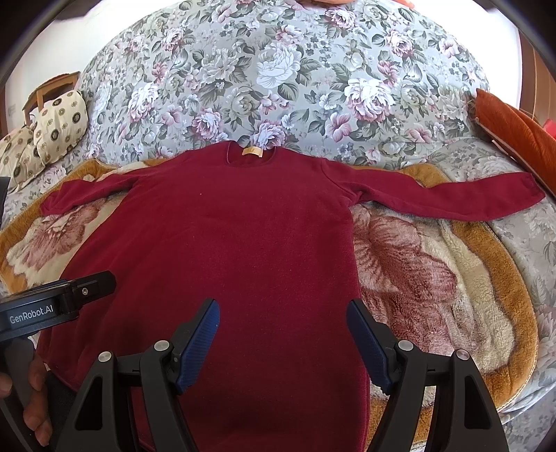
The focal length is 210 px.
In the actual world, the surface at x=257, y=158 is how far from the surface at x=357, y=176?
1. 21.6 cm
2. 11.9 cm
1
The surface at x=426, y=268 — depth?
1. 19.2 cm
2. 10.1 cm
1
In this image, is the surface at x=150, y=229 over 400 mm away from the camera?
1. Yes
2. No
2
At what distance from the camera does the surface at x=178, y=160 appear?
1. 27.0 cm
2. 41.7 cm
2
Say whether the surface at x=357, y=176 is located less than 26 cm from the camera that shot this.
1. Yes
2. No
2
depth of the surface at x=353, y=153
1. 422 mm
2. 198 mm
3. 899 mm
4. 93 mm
1
